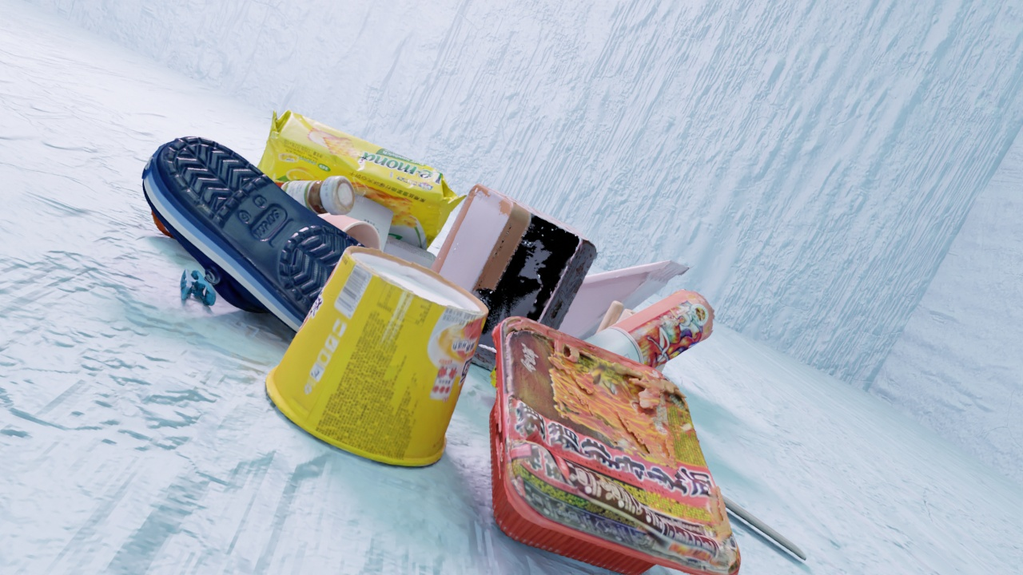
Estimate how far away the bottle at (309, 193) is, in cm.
67.7
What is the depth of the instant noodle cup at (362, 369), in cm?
51.6
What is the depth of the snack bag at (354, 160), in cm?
89.2
